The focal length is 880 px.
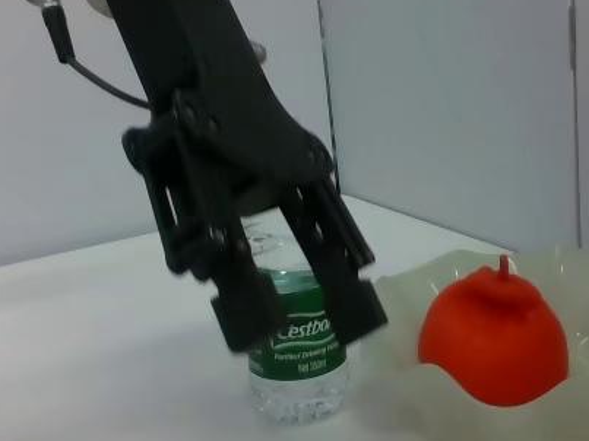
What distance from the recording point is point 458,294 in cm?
52.5

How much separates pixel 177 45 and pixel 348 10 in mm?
622

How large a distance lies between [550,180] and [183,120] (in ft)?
1.474

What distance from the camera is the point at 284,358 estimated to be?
0.505 meters

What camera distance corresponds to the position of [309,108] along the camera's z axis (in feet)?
3.380

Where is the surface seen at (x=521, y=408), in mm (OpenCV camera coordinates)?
(106, 88, 416)

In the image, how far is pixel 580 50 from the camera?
648 mm

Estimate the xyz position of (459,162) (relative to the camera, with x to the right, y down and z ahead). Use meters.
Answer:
(0.155, -0.054, 0.822)

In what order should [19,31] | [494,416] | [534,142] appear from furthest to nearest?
[19,31] > [534,142] > [494,416]

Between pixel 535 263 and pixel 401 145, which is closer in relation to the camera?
pixel 535 263

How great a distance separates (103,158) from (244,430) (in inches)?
19.56

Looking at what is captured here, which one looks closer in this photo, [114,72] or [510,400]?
[510,400]

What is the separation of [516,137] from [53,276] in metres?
0.448

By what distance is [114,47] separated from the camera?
3.028 ft

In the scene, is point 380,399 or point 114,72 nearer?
point 380,399

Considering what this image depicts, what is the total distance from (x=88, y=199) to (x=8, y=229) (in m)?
0.085

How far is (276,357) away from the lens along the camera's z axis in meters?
0.506

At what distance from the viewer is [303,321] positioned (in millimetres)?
499

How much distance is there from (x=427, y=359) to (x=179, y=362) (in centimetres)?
19.0

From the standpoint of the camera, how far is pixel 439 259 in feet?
1.954

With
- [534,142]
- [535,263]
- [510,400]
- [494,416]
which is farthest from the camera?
[534,142]

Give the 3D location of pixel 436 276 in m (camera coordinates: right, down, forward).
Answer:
(0.094, 0.038, 0.586)

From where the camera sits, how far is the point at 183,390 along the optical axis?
583 mm
